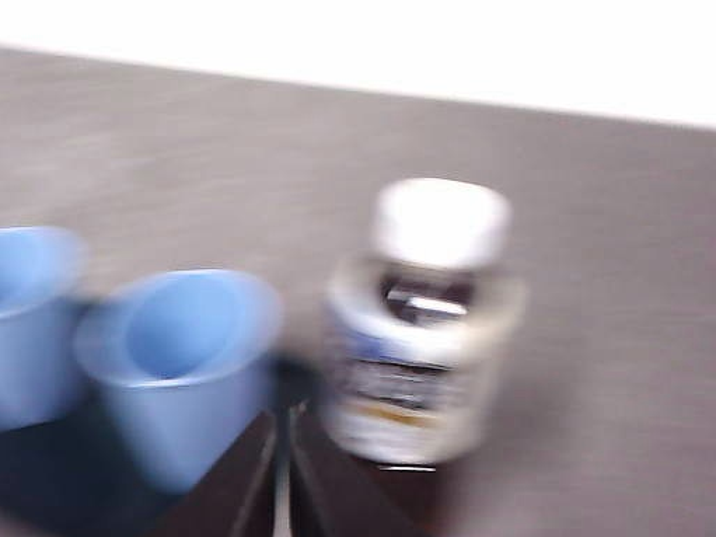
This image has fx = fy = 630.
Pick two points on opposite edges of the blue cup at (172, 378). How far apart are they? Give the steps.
Real size ≈ 13.8 cm
Edges: (112, 413), (279, 318)
Apparent size = sqrt((279 - 112)^2 + (413 - 318)^2) = 192 px
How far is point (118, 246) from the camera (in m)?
0.559
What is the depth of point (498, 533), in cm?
34.1
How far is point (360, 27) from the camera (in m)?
0.713
